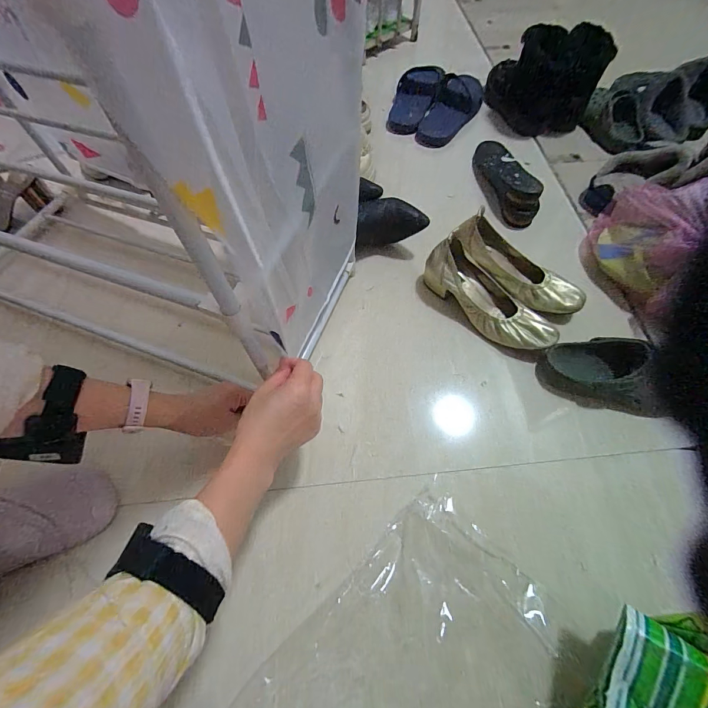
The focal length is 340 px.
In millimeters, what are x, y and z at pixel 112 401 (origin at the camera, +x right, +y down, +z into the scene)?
(-246, 48, 347)

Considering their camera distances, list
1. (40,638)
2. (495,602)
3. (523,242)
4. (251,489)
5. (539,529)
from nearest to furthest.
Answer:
1. (40,638)
2. (251,489)
3. (495,602)
4. (539,529)
5. (523,242)

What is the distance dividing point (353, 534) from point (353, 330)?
1.000 ft

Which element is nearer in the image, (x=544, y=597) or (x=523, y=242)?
(x=544, y=597)

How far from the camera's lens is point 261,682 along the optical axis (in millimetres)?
365

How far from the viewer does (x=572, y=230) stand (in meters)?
0.70

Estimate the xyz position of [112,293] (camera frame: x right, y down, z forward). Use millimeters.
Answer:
(-443, -112, 624)

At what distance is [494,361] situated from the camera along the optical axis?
1.776 feet

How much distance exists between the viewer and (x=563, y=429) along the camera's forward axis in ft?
1.61

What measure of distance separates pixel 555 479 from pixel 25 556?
0.67 m

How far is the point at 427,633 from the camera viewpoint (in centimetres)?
38.7

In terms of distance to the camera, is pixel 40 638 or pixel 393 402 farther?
pixel 393 402

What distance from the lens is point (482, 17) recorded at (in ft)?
4.30

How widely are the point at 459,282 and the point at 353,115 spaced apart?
296 millimetres

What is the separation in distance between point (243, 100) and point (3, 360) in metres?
0.29

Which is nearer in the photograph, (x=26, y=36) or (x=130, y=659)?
(x=130, y=659)

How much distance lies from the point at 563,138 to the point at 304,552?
1.01 metres

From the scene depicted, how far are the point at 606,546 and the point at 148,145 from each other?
1.970ft

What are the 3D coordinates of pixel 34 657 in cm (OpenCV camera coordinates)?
(-15.5, 14.7, 16.4)

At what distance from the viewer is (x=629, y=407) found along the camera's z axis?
493 mm

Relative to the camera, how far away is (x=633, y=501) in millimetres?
456

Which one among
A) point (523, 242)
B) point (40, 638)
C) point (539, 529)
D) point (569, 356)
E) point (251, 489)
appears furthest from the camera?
point (523, 242)

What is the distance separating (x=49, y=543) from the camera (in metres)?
0.41
